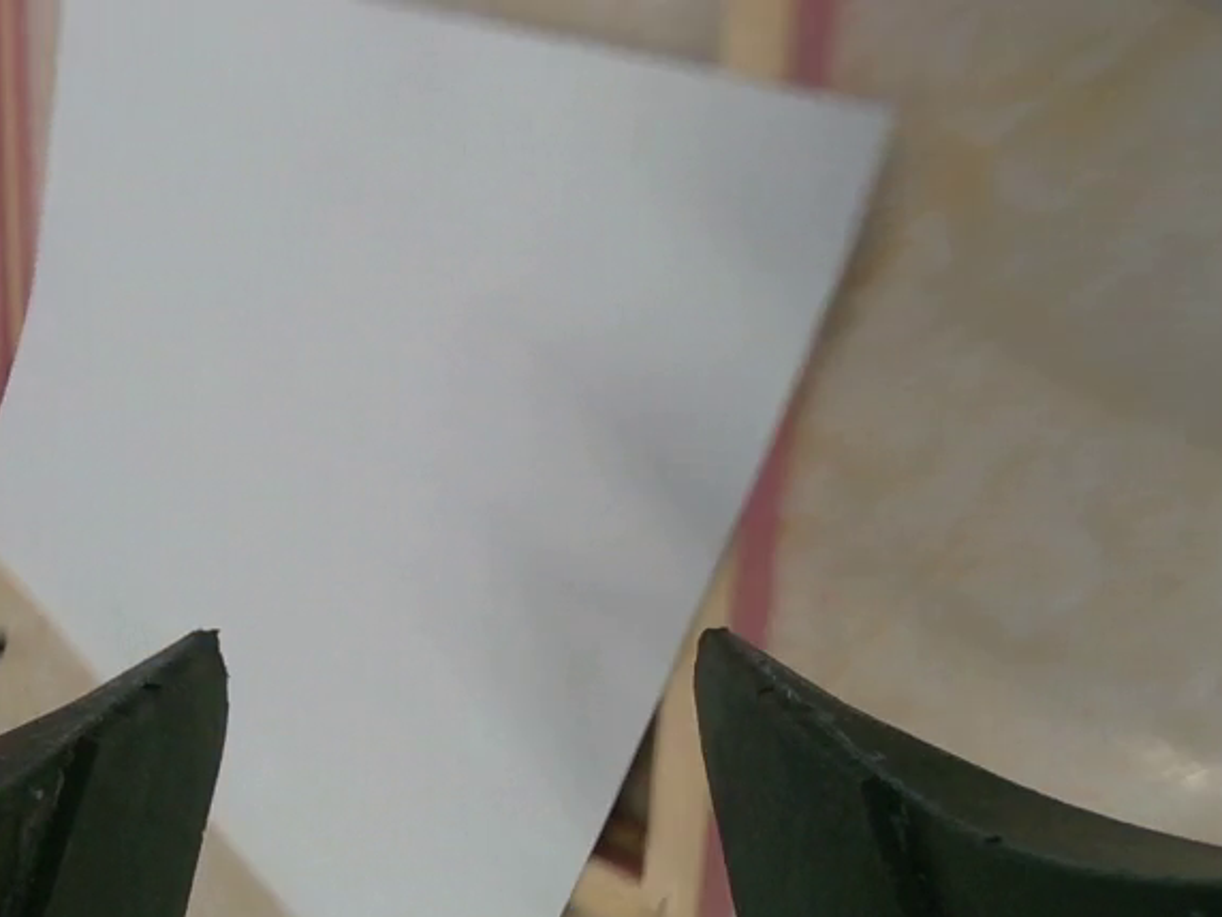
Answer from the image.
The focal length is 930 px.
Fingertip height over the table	10 centimetres
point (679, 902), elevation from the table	2 centimetres
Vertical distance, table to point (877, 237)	0 centimetres
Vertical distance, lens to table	21 centimetres
